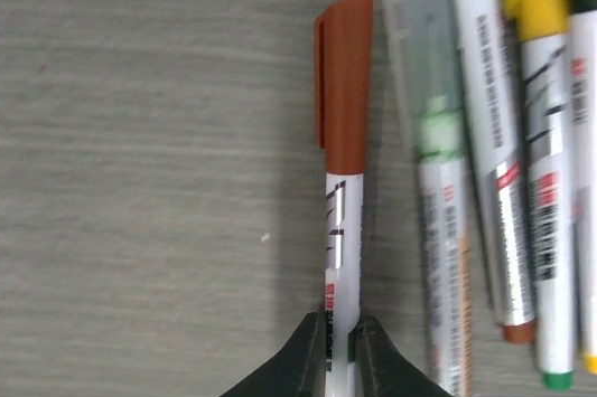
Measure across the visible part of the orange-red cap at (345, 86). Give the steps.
Actual size: about 1.4 cm
Edges: (315, 86), (369, 86)
Size in the image = 369 - 315 = 54 px
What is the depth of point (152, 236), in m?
0.146
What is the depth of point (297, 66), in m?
0.127
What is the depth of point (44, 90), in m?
0.133
